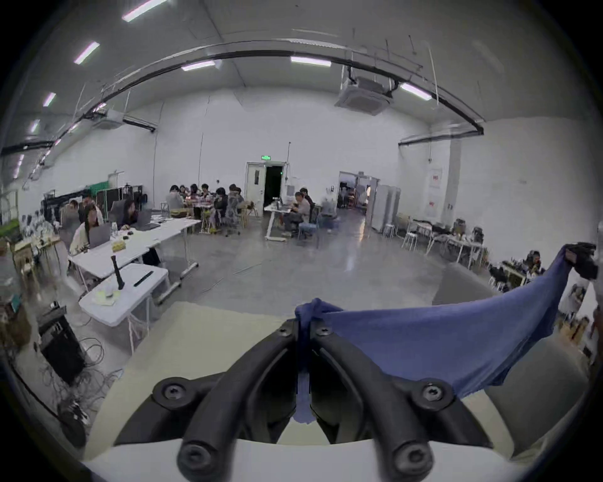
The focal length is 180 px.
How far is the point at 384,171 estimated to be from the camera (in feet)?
20.89

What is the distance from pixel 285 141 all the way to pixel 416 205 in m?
6.13

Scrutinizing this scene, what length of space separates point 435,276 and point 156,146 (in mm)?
10691

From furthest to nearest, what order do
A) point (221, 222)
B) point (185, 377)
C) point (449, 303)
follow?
point (221, 222) → point (449, 303) → point (185, 377)

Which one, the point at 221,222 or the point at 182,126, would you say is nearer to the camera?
the point at 221,222

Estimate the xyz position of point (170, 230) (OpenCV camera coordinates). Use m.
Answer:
(-1.587, -0.129, 1.780)

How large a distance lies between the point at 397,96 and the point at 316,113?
3.18 meters

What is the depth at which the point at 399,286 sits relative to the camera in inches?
105.92

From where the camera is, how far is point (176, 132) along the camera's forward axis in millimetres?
5317

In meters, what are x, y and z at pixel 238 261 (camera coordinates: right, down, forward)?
(-1.096, 0.346, 2.951)

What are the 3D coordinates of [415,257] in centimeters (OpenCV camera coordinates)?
(308.8, 42.5, 421.9)

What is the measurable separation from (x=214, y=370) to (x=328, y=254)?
3.39m

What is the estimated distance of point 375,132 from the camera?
587.7 cm

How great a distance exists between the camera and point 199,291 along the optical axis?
76.76 inches

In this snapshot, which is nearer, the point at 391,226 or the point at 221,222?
the point at 221,222

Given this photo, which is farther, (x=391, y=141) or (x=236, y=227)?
(x=391, y=141)

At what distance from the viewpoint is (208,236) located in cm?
405.0

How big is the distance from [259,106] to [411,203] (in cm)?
739.5

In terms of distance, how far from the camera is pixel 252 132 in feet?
18.65

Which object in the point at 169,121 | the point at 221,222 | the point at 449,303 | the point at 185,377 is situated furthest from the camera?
the point at 169,121

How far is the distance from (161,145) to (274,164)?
5.24m

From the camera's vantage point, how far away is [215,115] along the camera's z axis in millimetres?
5319

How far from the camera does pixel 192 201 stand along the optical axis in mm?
4063
